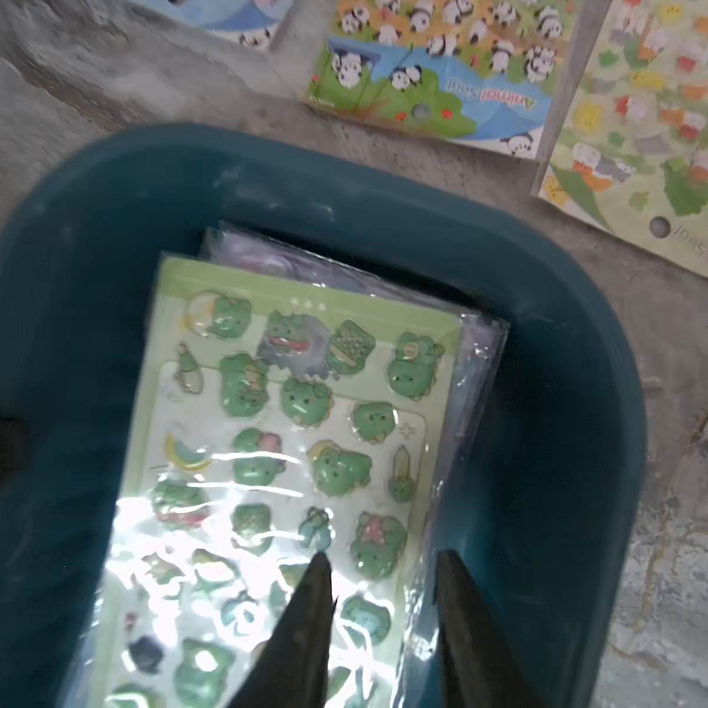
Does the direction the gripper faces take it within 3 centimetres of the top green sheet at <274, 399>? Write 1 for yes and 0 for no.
0
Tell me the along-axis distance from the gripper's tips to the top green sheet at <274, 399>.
About 4.5 centimetres
